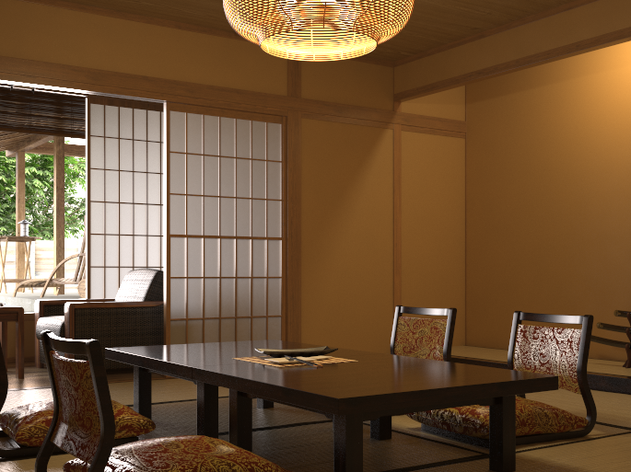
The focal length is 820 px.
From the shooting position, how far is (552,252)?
6.51 meters

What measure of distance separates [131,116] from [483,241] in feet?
22.5

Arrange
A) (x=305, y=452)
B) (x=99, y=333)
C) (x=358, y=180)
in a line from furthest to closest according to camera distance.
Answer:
(x=358, y=180), (x=99, y=333), (x=305, y=452)

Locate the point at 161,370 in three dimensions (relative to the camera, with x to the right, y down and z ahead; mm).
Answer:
(-664, 580, 3488)

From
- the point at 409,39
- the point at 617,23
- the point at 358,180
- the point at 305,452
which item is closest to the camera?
the point at 305,452

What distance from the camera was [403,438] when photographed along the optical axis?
359 centimetres

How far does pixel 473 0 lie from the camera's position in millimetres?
5377

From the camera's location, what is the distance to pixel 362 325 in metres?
6.62

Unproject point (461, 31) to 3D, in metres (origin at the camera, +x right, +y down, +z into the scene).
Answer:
(1.07, -1.49, 6.06)

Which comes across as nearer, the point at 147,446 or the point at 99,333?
the point at 147,446

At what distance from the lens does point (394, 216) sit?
6837 millimetres

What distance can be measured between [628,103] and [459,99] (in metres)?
1.67

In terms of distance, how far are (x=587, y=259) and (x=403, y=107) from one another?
1957 millimetres

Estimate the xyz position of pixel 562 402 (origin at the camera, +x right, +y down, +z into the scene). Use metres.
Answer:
(1.40, 0.95, 4.62)

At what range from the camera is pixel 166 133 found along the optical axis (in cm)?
573

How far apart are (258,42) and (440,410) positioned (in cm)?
180

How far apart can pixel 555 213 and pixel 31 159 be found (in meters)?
15.9

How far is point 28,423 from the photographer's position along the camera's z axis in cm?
322

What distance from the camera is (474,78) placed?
6117 millimetres

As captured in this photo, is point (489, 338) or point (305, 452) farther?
point (489, 338)

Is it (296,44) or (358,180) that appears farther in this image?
(358,180)

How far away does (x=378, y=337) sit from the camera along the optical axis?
22.0 feet

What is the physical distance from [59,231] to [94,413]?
782 cm
